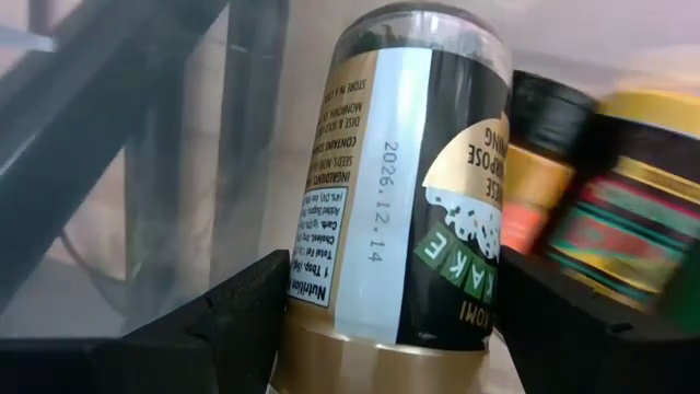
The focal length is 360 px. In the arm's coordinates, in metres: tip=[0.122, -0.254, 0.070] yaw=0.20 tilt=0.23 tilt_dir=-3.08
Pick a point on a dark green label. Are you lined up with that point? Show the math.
Dark green label: at (459, 265)
Where the gripper would land: (385, 262)
Gap right in the image ≈ 0.020 m
Gap up in the image ≈ 0.013 m
Image right, in the arm's axes = (cos(yaw), sin(yaw)) = (cos(0.20), sin(0.20)) = (0.980, 0.199)
Image up, in the arm's axes = (-sin(yaw), cos(yaw)) = (-0.199, 0.980)
Move = gap right × image right + gap up × image up = 0.020 × (0.980, 0.199) + 0.013 × (-0.199, 0.980) = (0.017, 0.017) m
New position = tip + move = (0.122, -0.254) + (0.017, 0.017) = (0.139, -0.237) m
Length of the move = √(0.017² + 0.017²) = 0.024 m
Lined up (within 0.02 m)? 0.024 ≥ 0.02, so no
